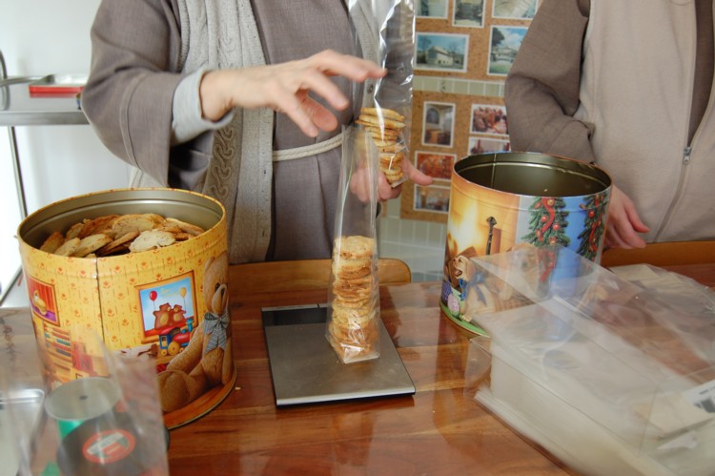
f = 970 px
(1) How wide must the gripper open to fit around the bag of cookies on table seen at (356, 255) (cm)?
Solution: 5.4 cm
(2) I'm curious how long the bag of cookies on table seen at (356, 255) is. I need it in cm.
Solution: 28.9 cm
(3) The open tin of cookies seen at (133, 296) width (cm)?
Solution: 26.3 cm
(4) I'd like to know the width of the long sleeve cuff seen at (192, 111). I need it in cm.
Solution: 8.6 cm
